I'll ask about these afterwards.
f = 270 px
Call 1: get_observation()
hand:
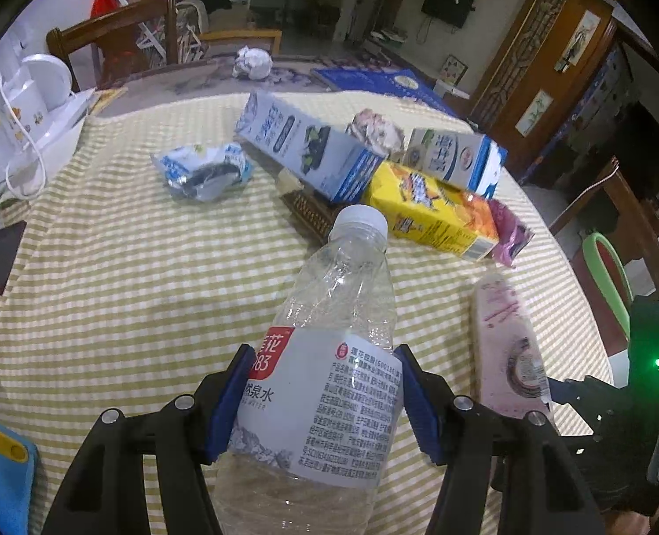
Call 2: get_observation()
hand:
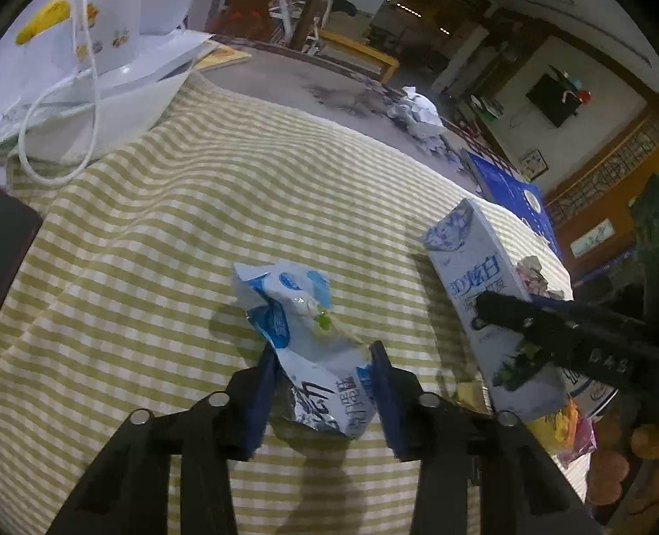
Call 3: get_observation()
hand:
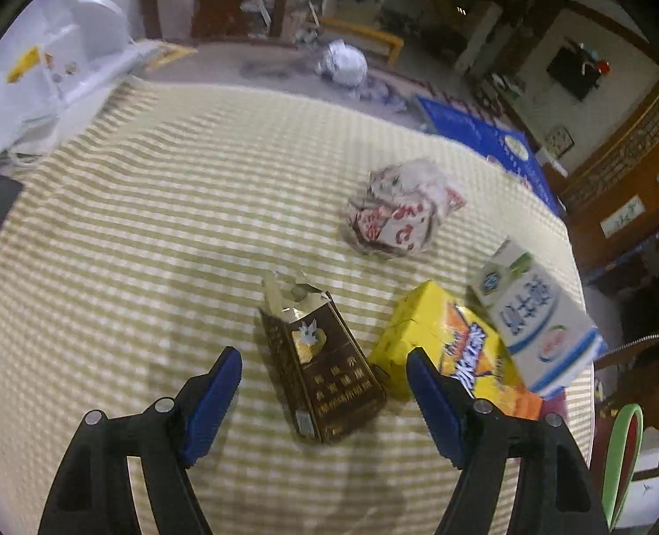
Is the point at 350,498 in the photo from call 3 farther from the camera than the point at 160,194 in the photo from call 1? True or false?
false
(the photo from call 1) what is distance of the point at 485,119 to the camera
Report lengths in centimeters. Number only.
194.8
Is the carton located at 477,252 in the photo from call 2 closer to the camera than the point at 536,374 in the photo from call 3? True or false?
false
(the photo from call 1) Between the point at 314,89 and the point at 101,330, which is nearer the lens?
point at 101,330
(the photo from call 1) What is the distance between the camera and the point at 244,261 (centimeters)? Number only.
18.8
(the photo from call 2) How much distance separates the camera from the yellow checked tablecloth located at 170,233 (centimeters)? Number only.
12.1
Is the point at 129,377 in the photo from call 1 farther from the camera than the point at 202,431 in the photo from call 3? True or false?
true
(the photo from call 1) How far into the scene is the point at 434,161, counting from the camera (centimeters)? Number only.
23.0
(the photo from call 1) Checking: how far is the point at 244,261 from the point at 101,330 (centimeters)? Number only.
12.1
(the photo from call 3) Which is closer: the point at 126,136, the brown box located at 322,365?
brown box located at 322,365
